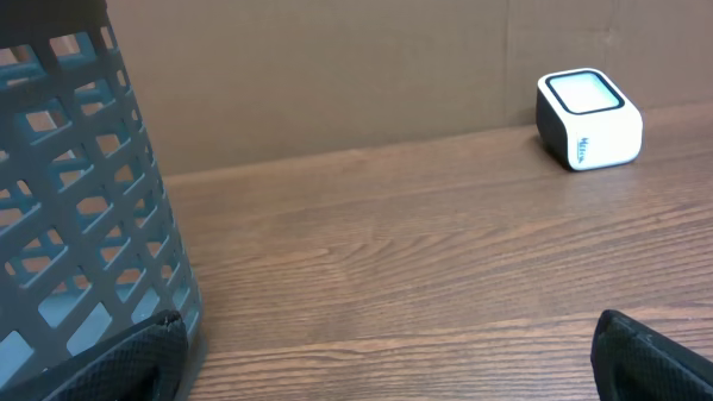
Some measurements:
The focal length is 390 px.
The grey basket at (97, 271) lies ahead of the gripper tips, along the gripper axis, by 8.1 cm.
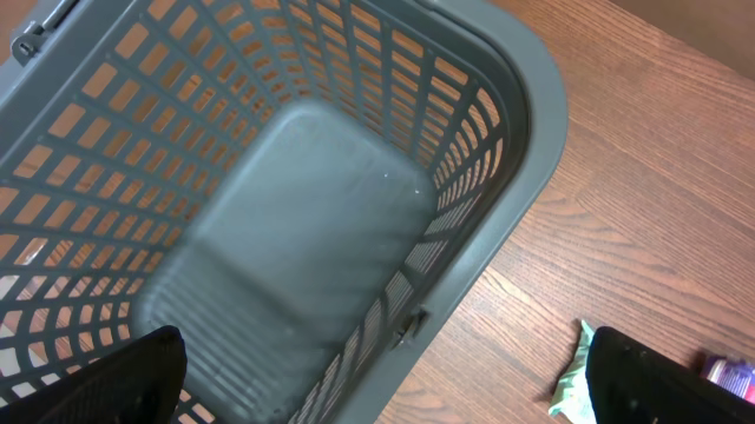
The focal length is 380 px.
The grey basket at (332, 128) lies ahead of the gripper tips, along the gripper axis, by 40.1 cm.
